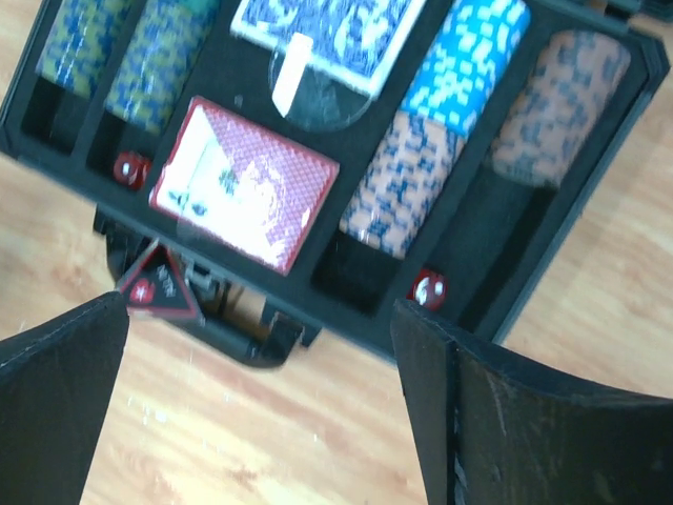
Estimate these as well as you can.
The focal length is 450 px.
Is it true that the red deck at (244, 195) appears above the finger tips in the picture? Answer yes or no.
Yes.
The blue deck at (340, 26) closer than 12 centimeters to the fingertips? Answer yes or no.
No.
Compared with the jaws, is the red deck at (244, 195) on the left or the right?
Pretty sure it's left.
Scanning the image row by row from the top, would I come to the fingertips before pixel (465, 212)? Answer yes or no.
No.
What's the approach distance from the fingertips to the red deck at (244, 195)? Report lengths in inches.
Around 4.0 inches forward.
